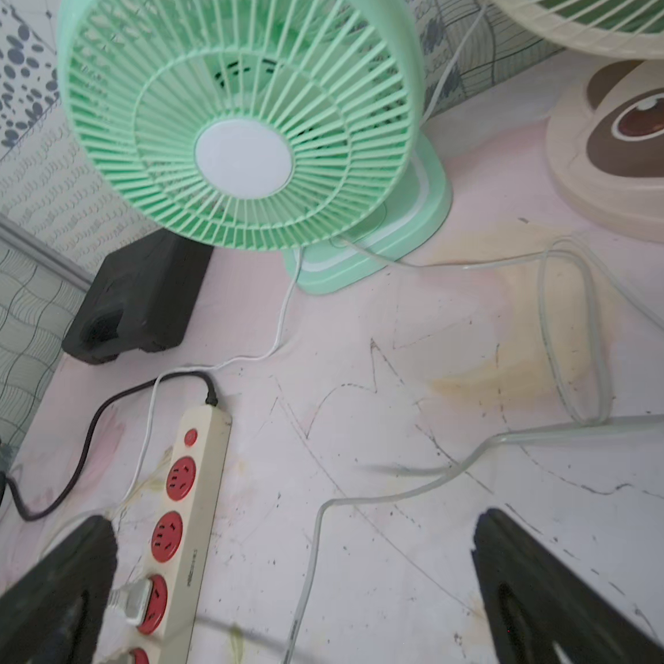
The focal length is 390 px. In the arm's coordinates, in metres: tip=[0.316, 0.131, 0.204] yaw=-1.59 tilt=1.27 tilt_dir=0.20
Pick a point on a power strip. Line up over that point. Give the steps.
Power strip: at (177, 545)
Going straight down, the gripper lands at: (490, 621)
Offset right in the picture: about -0.230 m
Offset up in the picture: about 0.057 m
Picture right, in the arm's axes = (cos(yaw), sin(yaw)) = (cos(-1.59), sin(-1.59)) = (-0.019, -1.000)
Picture up, in the arm's axes = (-sin(yaw), cos(yaw)) = (1.000, -0.019)
Move = offset right * picture right + offset up * picture up = -0.230 * (-0.019, -1.000) + 0.057 * (1.000, -0.019) = (0.061, 0.229) m
Target = tip + move = (0.316, 0.131) + (0.061, 0.229) = (0.377, 0.360) m
Distance to move = sqrt(0.061^2 + 0.229^2) = 0.237 m
Lined up before moving (within 0.02 m)? 0.237 >= 0.02, so no
